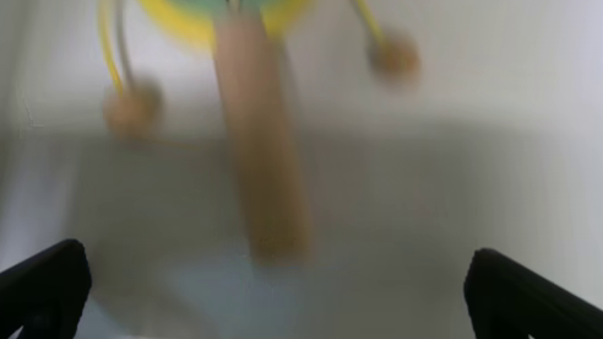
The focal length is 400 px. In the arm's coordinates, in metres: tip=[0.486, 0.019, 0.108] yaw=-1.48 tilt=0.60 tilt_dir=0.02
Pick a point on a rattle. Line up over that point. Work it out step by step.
Rattle: at (237, 50)
Spot straight below the gripper: (277, 245)
Offset right in the image ≈ -0.012 m
Offset up in the image ≈ 0.052 m
Image right, in the arm's axes = (cos(yaw), sin(yaw)) = (cos(-1.48), sin(-1.48)) = (0.091, -0.996)
Image up, in the arm's axes = (-sin(yaw), cos(yaw)) = (0.996, 0.091)
Move = offset right × image right + offset up × image up = -0.012 × (0.091, -0.996) + 0.052 × (0.996, 0.091) = (0.051, 0.017) m
New position = tip + move = (0.486, 0.019) + (0.051, 0.017) = (0.537, 0.036) m
Distance to move = √(0.051² + 0.017²) = 0.054 m
Already lined up (within 0.02 m)? 0.054 ≥ 0.02, so no
